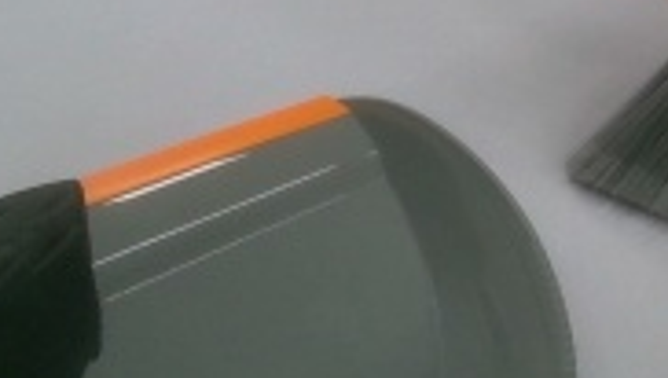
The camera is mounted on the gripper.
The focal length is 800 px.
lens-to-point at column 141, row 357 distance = 7.3in
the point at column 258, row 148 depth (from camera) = 9.1in
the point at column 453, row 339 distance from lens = 7.6in
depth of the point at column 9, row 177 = 8.9in
